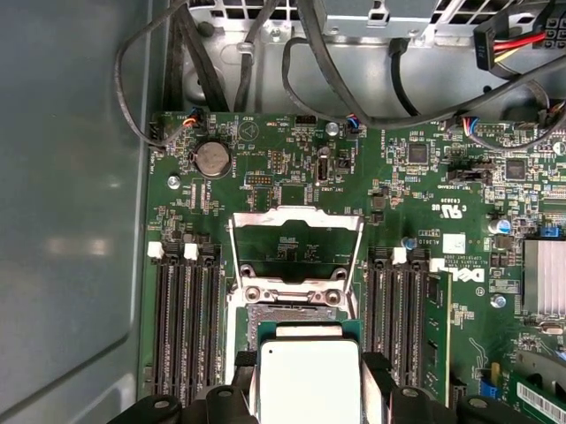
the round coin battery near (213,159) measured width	21 mm.
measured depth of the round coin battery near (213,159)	206 mm.
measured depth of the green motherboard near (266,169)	211 mm.
